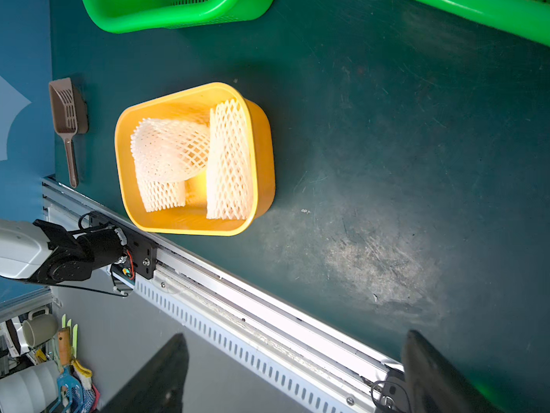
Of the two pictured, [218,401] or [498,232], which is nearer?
[498,232]

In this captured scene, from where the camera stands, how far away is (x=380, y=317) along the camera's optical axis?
0.304 metres

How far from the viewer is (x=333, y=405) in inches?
13.80

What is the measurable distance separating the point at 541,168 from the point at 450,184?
0.225 ft

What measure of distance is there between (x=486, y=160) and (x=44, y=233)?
57.7 cm

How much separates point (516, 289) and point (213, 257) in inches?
14.97

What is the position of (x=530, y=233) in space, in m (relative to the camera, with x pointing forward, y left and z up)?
(0.224, -0.232, -0.023)

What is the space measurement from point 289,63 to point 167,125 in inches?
6.57

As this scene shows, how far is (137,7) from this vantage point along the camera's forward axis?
0.364 m

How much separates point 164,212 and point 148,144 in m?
0.113

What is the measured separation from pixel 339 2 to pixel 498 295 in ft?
1.067

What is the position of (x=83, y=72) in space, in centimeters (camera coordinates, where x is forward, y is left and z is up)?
(53.8, 38.0, 24.9)

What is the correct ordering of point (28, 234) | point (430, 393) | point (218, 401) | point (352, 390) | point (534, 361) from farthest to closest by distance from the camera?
1. point (218, 401)
2. point (28, 234)
3. point (352, 390)
4. point (534, 361)
5. point (430, 393)

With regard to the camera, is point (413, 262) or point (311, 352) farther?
point (311, 352)

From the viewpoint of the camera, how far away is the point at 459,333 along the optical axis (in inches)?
10.41

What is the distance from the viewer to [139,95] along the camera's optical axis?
0.465 metres

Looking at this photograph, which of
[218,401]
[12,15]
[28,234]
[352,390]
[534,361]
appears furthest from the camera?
[12,15]

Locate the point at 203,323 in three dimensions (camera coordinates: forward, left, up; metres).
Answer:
(0.460, 0.122, -0.187)

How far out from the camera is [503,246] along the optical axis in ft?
0.771

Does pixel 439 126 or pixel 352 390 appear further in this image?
pixel 352 390

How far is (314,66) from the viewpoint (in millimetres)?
303

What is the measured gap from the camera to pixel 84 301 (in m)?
0.669

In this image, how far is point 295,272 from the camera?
35.4cm
